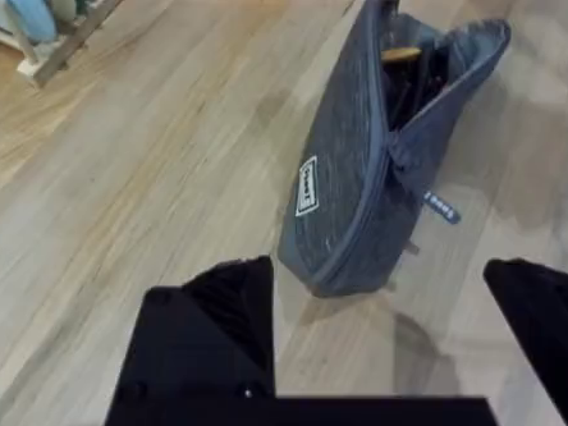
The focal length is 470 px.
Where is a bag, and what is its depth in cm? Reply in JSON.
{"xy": [365, 175], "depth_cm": 25.3}
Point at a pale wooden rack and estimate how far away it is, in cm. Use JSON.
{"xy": [44, 56], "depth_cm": 35.8}
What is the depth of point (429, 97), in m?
0.361
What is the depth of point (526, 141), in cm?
38.5
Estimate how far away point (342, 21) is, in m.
0.422
